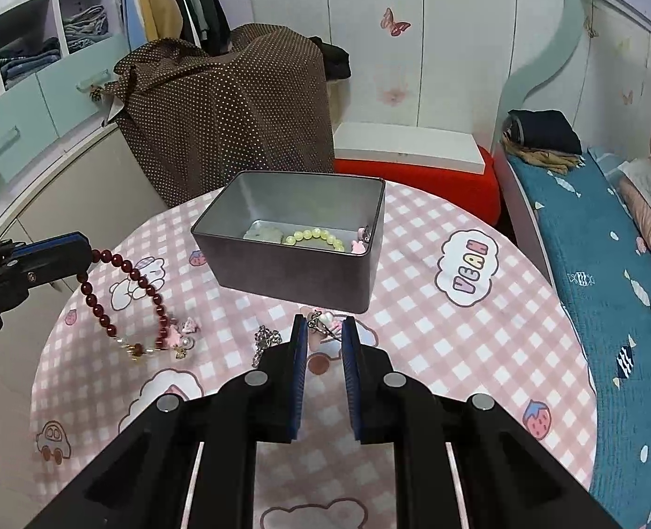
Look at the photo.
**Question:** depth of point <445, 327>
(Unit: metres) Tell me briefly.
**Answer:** Measured from the camera, point <445, 327> is 0.21 m away.

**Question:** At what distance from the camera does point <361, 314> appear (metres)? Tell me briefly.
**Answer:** Point <361, 314> appears at a camera distance of 0.23 m.

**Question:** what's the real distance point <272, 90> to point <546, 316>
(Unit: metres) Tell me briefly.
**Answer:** Taking depth into account, point <272, 90> and point <546, 316> are 0.73 m apart.

